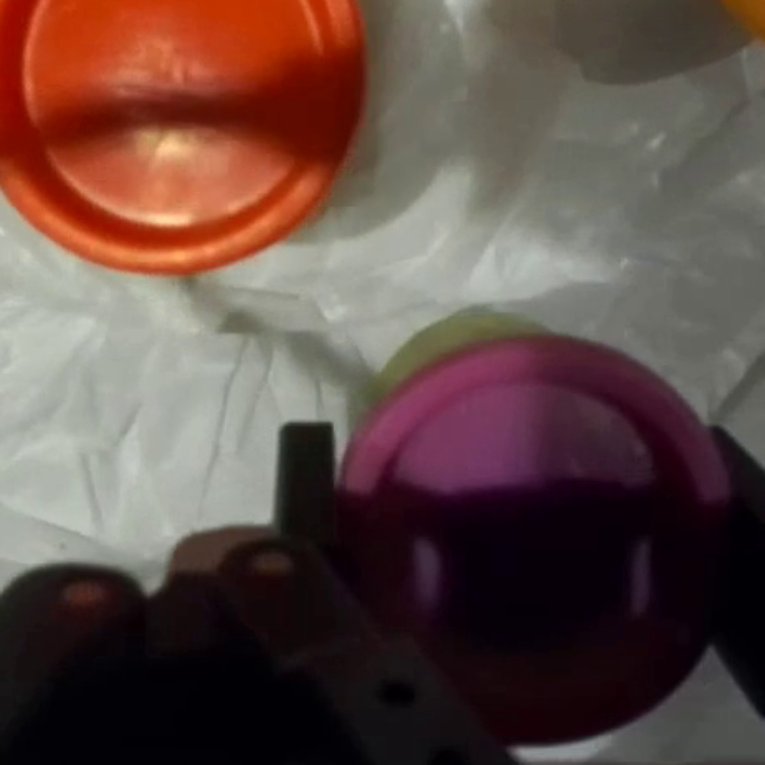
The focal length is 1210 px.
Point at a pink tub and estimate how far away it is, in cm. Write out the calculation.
Pixel: (537, 541)
Edges: (393, 372), (691, 670)
Span in the image = sqrt((691 - 393)^2 + (670 - 372)^2) = 421 px
Real span: about 5.1 cm
Distance from the camera = focal length * real span / span in the image = 1210 * 5.1 / 421 = 14.7 cm
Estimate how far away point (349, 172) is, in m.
0.20
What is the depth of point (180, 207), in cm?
15.4
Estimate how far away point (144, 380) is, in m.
0.23
